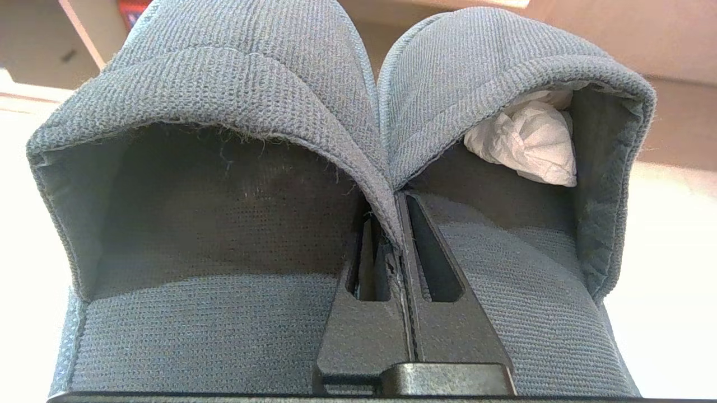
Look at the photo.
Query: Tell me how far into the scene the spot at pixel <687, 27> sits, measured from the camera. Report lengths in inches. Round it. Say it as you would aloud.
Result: forty inches
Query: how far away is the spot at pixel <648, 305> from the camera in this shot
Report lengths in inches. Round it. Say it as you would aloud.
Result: twenty-eight inches
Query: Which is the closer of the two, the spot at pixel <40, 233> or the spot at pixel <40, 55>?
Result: the spot at pixel <40, 233>
